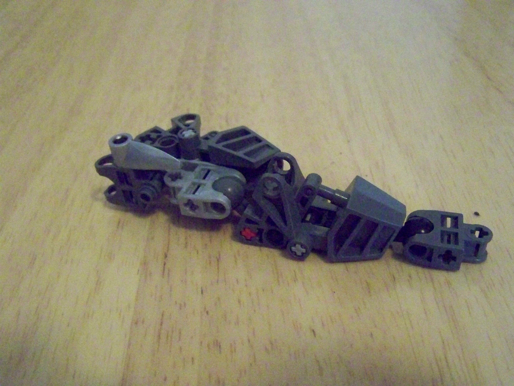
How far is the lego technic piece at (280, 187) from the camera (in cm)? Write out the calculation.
Edges: (109, 144), (487, 257)
True size ≈ 12.7 cm
Apparent size = sqrt((487 - 109)^2 + (257 - 144)^2) = 395 px
Focal length ≈ 560 px
Distance = focal length * true size / apparent size = 560 * 12.7 / 395 = 18.0 cm
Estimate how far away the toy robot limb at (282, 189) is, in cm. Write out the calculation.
Edges: (109, 144), (486, 259)
True size ≈ 12.7 cm
Apparent size = sqrt((486 - 109)^2 + (259 - 144)^2) = 394 px
Distance = focal length * true size / apparent size = 560 * 12.7 / 394 = 18.1 cm
